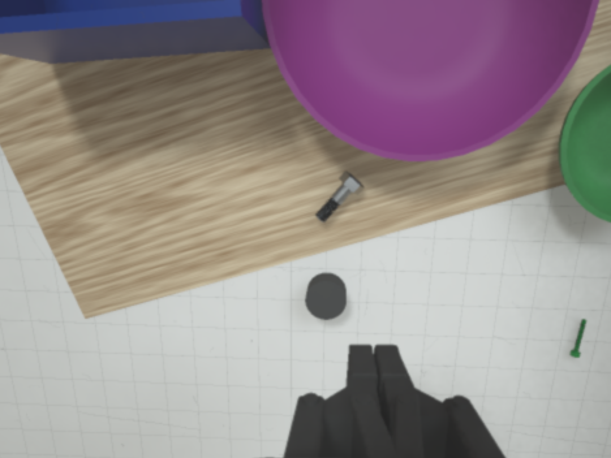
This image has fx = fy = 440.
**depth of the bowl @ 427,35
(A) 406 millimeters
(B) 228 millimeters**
(B)

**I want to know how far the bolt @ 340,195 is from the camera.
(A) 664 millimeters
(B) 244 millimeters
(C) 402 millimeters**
(B)

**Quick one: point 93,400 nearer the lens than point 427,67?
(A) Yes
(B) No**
(B)

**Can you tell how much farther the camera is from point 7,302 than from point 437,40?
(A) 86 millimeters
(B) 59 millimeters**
(B)

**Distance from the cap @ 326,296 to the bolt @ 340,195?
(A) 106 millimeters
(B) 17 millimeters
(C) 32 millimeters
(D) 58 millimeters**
(D)

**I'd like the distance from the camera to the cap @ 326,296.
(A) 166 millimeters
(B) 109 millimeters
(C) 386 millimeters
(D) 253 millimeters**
(D)

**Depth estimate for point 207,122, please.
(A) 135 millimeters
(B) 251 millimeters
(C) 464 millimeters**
(B)

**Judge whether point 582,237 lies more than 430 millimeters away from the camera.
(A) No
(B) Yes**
(A)

